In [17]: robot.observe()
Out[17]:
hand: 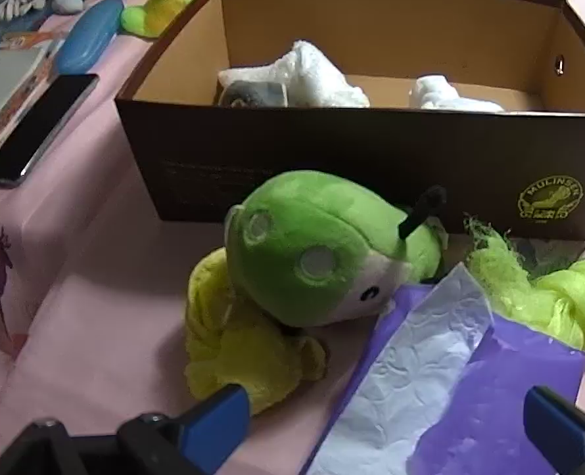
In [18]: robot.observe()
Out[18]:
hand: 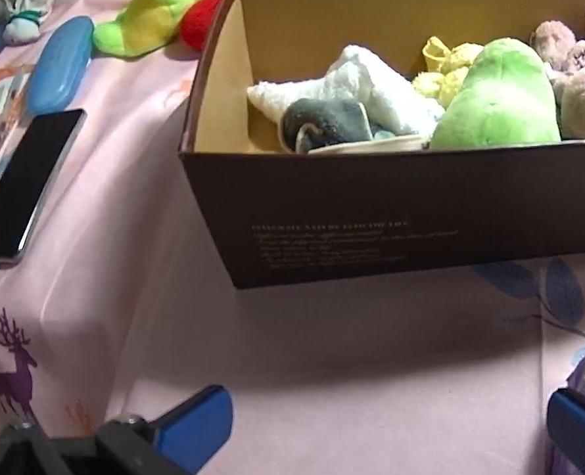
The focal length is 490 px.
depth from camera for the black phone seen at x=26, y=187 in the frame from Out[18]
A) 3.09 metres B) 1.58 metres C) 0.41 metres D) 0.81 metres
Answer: C) 0.41 metres
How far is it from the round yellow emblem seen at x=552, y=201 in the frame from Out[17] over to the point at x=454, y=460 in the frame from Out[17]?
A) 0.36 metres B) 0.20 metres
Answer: B) 0.20 metres
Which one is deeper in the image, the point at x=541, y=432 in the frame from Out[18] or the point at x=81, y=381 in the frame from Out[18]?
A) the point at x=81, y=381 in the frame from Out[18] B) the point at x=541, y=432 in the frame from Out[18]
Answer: A) the point at x=81, y=381 in the frame from Out[18]
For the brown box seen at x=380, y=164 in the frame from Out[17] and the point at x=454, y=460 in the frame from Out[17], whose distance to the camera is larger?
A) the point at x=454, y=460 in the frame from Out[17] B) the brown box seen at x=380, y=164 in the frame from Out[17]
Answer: B) the brown box seen at x=380, y=164 in the frame from Out[17]
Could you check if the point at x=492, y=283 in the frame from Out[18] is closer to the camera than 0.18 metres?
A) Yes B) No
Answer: B) No
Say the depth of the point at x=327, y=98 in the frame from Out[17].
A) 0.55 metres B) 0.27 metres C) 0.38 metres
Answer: C) 0.38 metres
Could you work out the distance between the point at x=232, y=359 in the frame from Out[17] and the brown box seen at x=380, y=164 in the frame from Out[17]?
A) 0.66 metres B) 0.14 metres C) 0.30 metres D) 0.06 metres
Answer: B) 0.14 metres
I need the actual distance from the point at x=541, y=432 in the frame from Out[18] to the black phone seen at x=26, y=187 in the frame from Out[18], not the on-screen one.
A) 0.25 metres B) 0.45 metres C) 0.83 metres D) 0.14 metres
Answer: B) 0.45 metres
